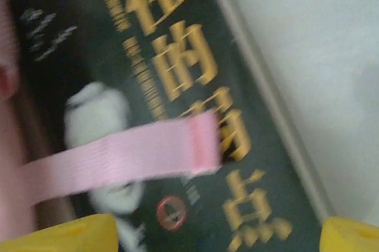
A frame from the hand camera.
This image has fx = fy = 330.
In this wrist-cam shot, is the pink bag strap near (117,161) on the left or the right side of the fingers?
Left!

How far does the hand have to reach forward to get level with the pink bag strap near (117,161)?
Roughly 2.9 in ahead of the tips.

